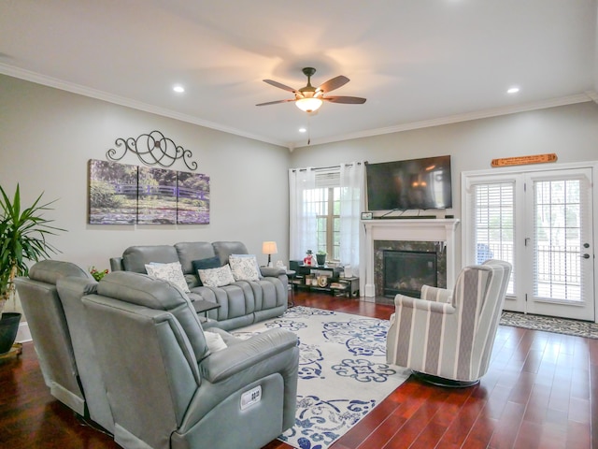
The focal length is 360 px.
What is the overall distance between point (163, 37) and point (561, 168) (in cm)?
508

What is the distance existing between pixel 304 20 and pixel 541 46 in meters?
2.27

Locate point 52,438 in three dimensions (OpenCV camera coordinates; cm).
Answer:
(-150, 131, 222)

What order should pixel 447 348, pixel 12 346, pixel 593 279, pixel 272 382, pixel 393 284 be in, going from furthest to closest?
pixel 393 284 → pixel 593 279 → pixel 12 346 → pixel 447 348 → pixel 272 382

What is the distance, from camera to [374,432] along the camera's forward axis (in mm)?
2293

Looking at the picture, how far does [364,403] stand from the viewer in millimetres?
2658

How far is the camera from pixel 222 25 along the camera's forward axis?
3.05 m

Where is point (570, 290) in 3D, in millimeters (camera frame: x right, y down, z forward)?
(3631, 881, 4852)

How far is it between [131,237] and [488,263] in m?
4.29

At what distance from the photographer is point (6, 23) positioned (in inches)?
119

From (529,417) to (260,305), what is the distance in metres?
3.10

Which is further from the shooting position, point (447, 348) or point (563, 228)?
point (563, 228)

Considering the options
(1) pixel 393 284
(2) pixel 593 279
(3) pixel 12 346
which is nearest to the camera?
(3) pixel 12 346

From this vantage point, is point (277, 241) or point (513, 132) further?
point (277, 241)

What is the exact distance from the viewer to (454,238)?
566 centimetres

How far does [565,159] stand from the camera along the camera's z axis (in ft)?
15.9

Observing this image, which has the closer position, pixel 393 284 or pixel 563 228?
pixel 563 228

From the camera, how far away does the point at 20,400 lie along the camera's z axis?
2.68 m

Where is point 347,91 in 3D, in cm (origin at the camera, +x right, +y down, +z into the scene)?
(60, -167, 454)

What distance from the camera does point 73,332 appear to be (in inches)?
86.1

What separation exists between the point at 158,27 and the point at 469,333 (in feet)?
11.7

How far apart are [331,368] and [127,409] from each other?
1.87 metres

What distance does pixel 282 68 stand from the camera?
153 inches
